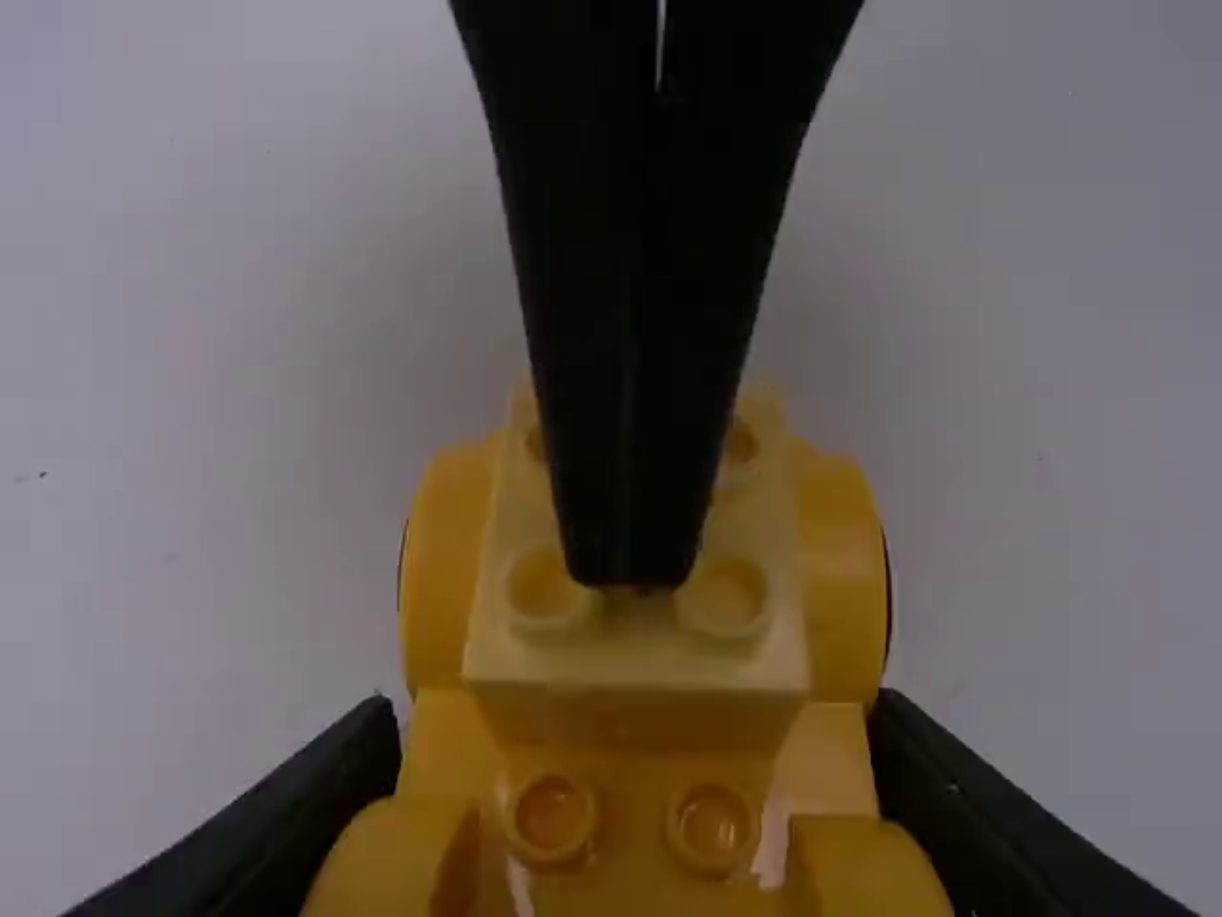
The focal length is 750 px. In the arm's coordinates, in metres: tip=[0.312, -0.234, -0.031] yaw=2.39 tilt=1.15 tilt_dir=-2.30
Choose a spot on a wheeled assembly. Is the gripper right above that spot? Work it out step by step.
Wheeled assembly: pixel (638, 660)
Going straight down, the gripper lands at: (631, 736)
Error right in the picture ~ 0.003 m
Error up in the picture ~ -0.004 m
Picture right, in the arm's axes = (cos(yaw), sin(yaw)) = (cos(2.39), sin(2.39)) = (-0.731, 0.683)
Picture up, in the arm's axes = (-sin(yaw), cos(yaw)) = (-0.683, -0.731)
Move = error right * picture right + error up * picture up = 0.003 * (-0.731, 0.683) + (-0.004) * (-0.683, -0.731) = (0.001, 0.005) m
New position = tip + move = (0.312, -0.234) + (0.001, 0.005) = (0.313, -0.229) m
Length of the move = sqrt(0.001**2 + 0.005**2) = 0.005 m
Lined up (within 0.02 m)? 0.005 < 0.02, so yes
